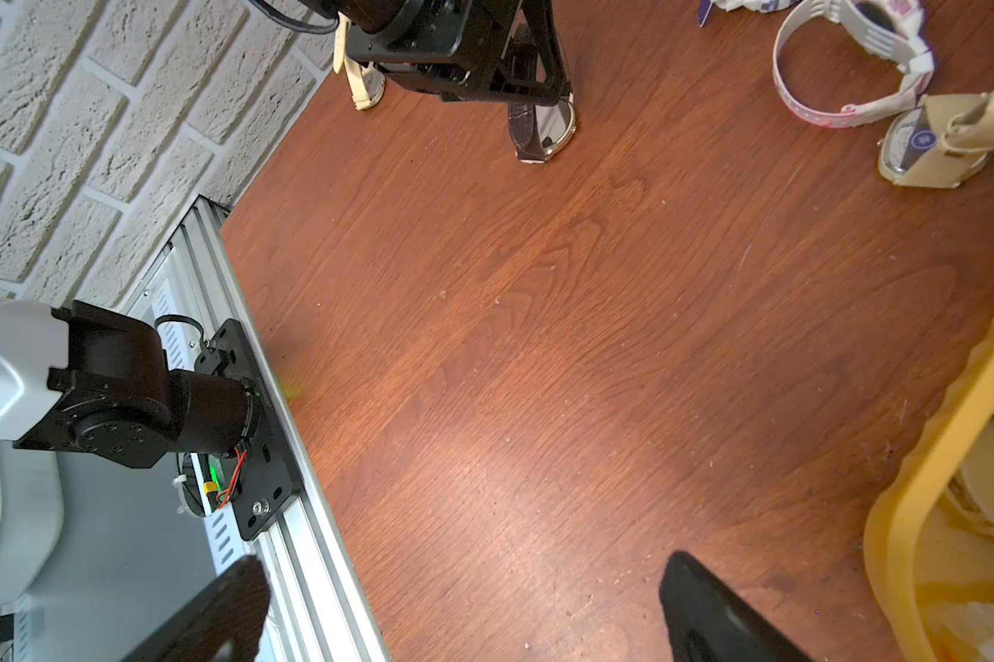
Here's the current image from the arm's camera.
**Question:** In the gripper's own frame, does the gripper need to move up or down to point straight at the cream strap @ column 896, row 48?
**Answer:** up

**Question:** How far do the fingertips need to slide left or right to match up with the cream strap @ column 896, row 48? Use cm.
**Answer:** right 19.1 cm

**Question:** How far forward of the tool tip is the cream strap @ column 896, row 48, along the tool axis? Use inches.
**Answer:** 6.2 in

